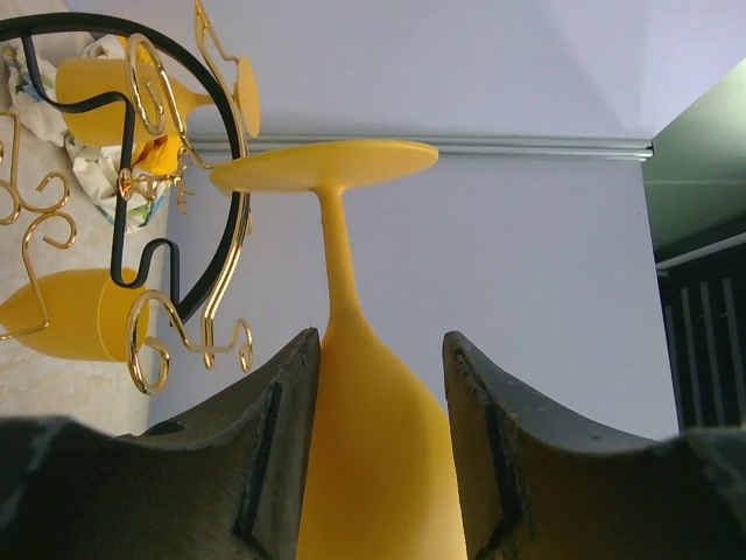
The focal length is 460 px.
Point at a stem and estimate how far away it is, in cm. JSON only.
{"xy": [340, 273], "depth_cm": 15.0}
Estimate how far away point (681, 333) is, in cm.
272.7
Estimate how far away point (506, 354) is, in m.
0.853
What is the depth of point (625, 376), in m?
0.850
